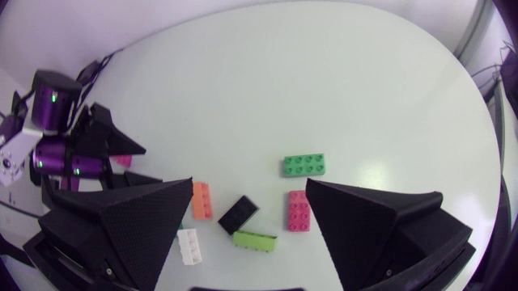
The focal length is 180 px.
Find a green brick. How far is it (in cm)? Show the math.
Location: (305, 165)
Endpoints: (282, 167), (325, 164)
Apparent size = √((325 - 282)² + (167 - 164)²) = 43 px
Real size ≈ 6.7 cm
Depth = focal length · real size / apparent size = 180 · 6.7 / 43 = 28.0 cm
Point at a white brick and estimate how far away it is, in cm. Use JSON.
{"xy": [188, 244], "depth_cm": 25.1}
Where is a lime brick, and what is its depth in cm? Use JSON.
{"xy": [254, 239], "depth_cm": 23.2}
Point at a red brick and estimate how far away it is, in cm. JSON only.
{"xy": [299, 211], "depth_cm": 24.6}
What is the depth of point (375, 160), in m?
0.26
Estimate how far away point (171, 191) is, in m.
0.08
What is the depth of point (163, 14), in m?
0.56
